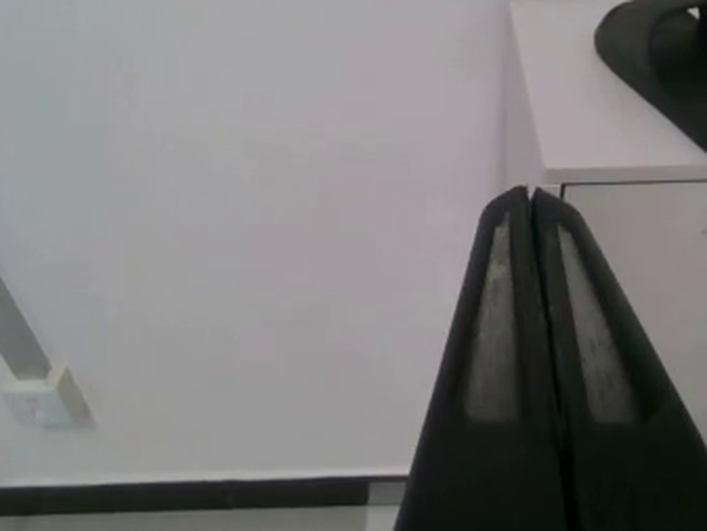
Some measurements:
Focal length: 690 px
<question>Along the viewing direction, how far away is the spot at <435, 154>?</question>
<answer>~54.0 cm</answer>
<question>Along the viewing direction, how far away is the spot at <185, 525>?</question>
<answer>~85.3 cm</answer>
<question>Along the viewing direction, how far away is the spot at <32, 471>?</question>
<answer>~84.4 cm</answer>
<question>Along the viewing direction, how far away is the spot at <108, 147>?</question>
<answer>~56.9 cm</answer>
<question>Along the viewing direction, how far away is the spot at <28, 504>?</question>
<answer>~87.6 cm</answer>
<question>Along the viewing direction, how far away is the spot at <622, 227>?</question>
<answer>~29.0 cm</answer>
